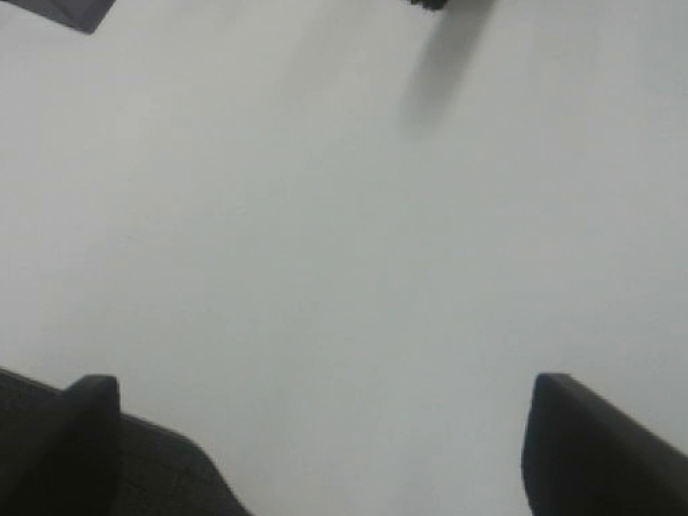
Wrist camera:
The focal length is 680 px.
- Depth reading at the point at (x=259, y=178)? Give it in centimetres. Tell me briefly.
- I'd say 41.0 centimetres.
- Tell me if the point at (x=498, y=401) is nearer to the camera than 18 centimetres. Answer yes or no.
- No.
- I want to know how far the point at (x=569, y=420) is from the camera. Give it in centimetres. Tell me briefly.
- It's roughly 10.6 centimetres from the lens.
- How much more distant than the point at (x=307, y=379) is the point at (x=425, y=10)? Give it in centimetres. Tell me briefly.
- 12.9 centimetres farther.
